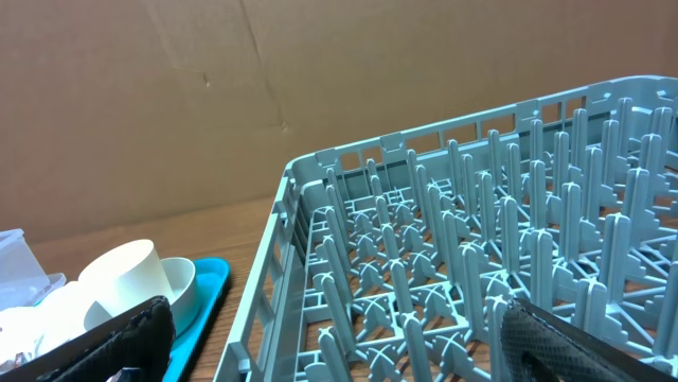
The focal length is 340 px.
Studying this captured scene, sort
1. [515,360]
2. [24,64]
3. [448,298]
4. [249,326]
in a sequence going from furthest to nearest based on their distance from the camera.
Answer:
1. [24,64]
2. [448,298]
3. [249,326]
4. [515,360]

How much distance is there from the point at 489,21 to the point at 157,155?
2.009 feet

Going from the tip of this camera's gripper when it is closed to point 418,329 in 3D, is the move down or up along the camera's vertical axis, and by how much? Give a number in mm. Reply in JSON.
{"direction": "down", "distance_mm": 48}

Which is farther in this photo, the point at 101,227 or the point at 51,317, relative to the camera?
the point at 101,227

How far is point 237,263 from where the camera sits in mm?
478

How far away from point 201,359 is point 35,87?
1.937 feet

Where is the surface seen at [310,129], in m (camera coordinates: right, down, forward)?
(-0.044, -0.104, 0.603)

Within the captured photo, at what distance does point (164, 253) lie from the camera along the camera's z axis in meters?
0.566

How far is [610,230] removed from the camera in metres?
0.244

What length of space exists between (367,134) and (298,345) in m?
0.390

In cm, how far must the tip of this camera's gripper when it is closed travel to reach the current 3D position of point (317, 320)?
25.9

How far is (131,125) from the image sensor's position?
0.621 m

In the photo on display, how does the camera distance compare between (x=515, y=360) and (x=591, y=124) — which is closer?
(x=515, y=360)

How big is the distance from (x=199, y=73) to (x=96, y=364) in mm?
582

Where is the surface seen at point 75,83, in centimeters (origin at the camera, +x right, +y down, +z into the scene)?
(-45.3, -18.5, 59.2)

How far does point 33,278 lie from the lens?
524mm

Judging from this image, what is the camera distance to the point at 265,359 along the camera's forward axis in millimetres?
242

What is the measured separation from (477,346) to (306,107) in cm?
44.1

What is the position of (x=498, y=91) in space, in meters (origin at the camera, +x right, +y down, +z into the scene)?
(0.263, -0.158, 0.554)

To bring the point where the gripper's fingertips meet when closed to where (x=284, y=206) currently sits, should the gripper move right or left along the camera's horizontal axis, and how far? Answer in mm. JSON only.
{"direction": "left", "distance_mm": 56}

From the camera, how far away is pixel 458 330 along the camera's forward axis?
26.4 centimetres

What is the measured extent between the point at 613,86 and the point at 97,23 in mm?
734

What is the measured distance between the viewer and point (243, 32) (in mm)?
538

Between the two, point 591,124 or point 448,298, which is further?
point 591,124

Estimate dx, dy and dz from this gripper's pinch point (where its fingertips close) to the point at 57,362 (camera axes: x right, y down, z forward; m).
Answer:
(-0.049, -0.004, -0.035)

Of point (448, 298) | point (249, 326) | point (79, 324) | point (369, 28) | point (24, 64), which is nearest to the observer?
point (249, 326)

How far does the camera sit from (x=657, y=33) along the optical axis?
50.4 centimetres
